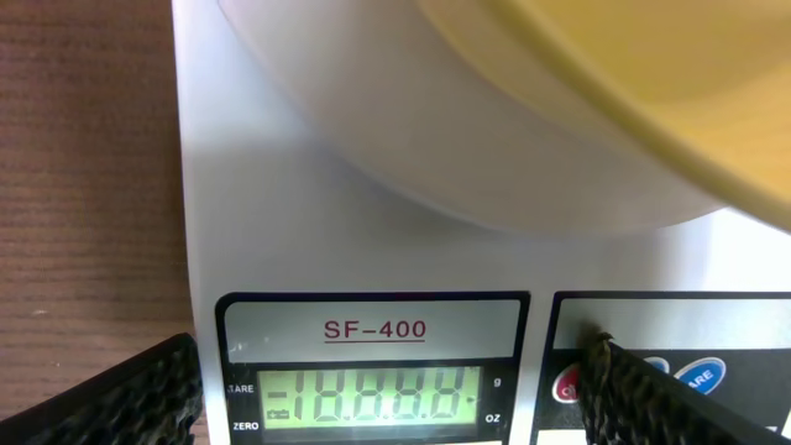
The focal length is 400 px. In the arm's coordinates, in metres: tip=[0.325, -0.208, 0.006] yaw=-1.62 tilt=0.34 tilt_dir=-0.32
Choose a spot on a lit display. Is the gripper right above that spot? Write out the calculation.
Lit display: pixel (384, 396)
Spot straight below the gripper: (394, 365)
Offset right in the image: about -0.003 m
Offset up in the image: about -0.007 m
Image right, in the arm's axes = (cos(yaw), sin(yaw)) = (cos(-1.62), sin(-1.62)) = (-0.049, -0.999)
Image up, in the arm's axes = (-sin(yaw), cos(yaw)) = (0.999, -0.049)
Move = offset right * image right + offset up * image up = -0.003 * (-0.049, -0.999) + (-0.007) * (0.999, -0.049) = (-0.007, 0.003) m
Goal = tip + move = (0.325, -0.208) + (-0.007, 0.003) = (0.318, -0.205) m
Distance to move = sqrt((-0.007)^2 + 0.003^2) = 0.008 m
Lined up (within 0.02 m)? 0.008 < 0.02, so yes
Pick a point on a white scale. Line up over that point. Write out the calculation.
White scale: pixel (370, 247)
Spot straight below the gripper: (394, 365)
Offset right in the image: about -0.006 m
Offset up in the image: about 0.030 m
Image right, in the arm's axes = (cos(yaw), sin(yaw)) = (cos(-1.62), sin(-1.62)) = (-0.049, -0.999)
Image up, in the arm's axes = (-sin(yaw), cos(yaw)) = (0.999, -0.049)
Move = offset right * image right + offset up * image up = -0.006 * (-0.049, -0.999) + 0.030 * (0.999, -0.049) = (0.030, 0.005) m
Goal = tip + move = (0.325, -0.208) + (0.030, 0.005) = (0.355, -0.203) m
Distance to move = sqrt(0.030^2 + 0.005^2) = 0.030 m
Already lined up (within 0.02 m)? 0.030 >= 0.02, so no
